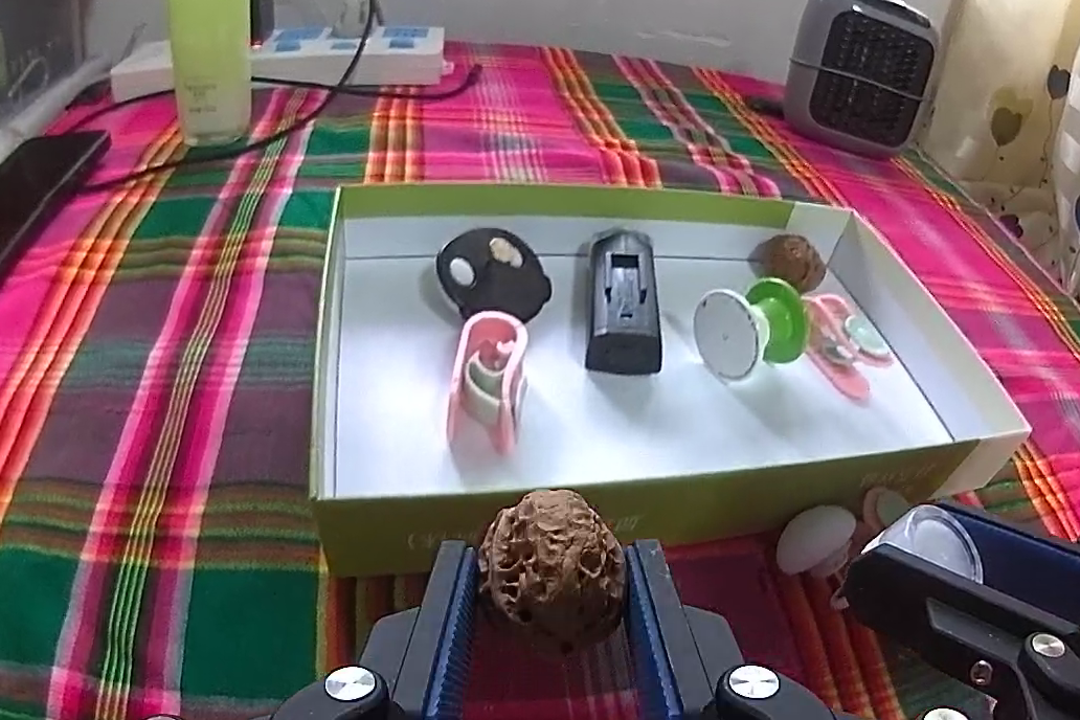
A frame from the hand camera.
> If the screen darkens row by row starting at the bottom, which of the dark phone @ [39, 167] or the walnut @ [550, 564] goes dark first?
The walnut.
> To set a cup down right next to the dark phone, which side of the image should it go on, left or right?
Left.
> Suppose the dark phone stays put and the walnut is blown toward it. Would the walnut drift to the right in the photo?
No.
> If a portrait-mode effect kept the foreground crisp and blurred the background, which of the dark phone or the walnut would end up blurrier?
The dark phone.
> If air were blown at the green box @ [935, 418] from the outside inward toward the photo's middle, which way would the green box @ [935, 418] be pushed, right or left?
Left.
